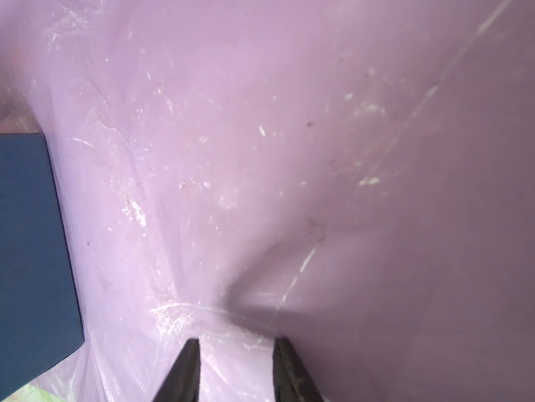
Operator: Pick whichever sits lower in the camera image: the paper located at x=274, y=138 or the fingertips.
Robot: the fingertips
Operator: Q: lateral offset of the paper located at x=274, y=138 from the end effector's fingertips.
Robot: right: 0.5 inches
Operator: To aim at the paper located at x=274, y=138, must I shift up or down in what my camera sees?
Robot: up
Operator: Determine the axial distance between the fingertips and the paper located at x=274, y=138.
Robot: about 0.7 inches
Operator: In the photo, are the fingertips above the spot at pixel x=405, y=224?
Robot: no
